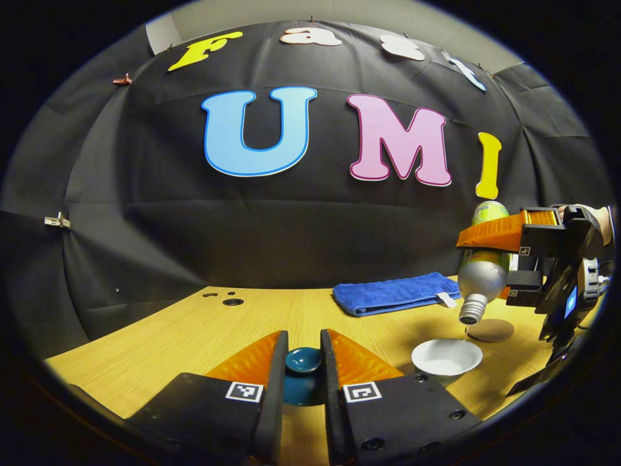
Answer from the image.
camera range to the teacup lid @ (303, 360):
11 centimeters
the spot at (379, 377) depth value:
7 centimeters
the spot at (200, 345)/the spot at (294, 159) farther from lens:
the spot at (294, 159)
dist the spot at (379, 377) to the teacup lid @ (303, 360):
5 centimeters
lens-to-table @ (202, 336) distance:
28 centimeters
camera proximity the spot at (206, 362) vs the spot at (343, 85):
the spot at (206, 362)
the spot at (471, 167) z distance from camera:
57 centimeters
